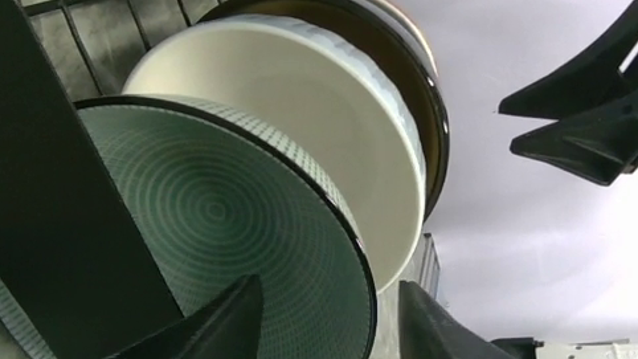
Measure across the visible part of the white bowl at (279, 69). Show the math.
Physical size ~ 9.8 cm
Edge pixels: (189, 29), (423, 211)
Size in pixels = sqrt((423 - 189)**2 + (211 - 29)**2) = 296 px
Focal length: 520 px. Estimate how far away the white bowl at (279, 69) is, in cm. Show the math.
Depth = focal length * physical size / size in pixels = 520 * 9.8 / 296 = 17.2 cm
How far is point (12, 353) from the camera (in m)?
0.16
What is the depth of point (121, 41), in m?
0.22
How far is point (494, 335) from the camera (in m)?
0.96
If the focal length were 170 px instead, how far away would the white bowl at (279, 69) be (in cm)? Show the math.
Depth = focal length * physical size / size in pixels = 170 * 9.8 / 296 = 5.6 cm
